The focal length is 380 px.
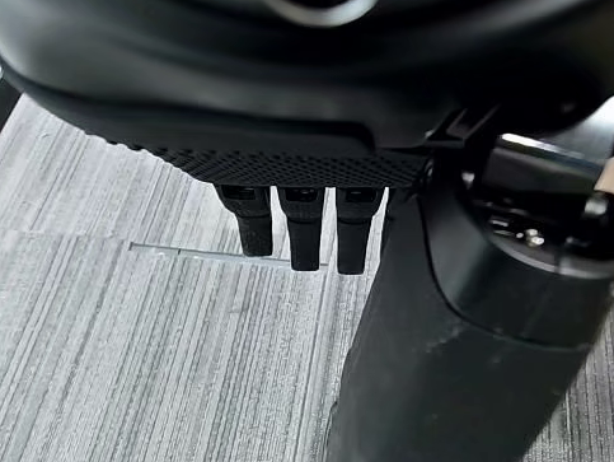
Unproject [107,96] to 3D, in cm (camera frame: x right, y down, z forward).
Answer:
(-2.7, -1.9, 5.7)

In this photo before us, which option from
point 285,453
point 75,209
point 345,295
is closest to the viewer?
point 285,453

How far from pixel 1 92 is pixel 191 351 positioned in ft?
2.052

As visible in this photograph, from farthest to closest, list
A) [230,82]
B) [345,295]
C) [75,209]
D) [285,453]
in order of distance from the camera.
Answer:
1. [75,209]
2. [345,295]
3. [285,453]
4. [230,82]

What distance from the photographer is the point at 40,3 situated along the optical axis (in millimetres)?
48

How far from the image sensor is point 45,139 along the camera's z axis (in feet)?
2.363

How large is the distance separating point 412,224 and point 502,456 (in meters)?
0.045

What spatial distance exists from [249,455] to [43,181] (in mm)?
548

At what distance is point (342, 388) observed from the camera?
83mm

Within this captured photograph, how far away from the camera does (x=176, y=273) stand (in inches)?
22.42

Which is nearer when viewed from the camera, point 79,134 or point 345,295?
point 345,295

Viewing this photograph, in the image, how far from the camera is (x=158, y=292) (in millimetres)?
559

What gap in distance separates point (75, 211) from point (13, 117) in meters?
0.266

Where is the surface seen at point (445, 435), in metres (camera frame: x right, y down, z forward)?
(0.025, 0.037, 0.065)

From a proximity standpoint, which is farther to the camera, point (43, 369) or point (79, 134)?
point (79, 134)

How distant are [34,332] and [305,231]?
21.57 inches

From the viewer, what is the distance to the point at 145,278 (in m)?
0.571

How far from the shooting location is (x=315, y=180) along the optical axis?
85 mm

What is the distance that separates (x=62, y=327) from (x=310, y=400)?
0.356 metres

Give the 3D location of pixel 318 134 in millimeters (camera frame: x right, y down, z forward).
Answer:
(2, -15, 60)

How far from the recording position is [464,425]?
2.48 inches

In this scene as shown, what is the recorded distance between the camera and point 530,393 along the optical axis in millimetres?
57
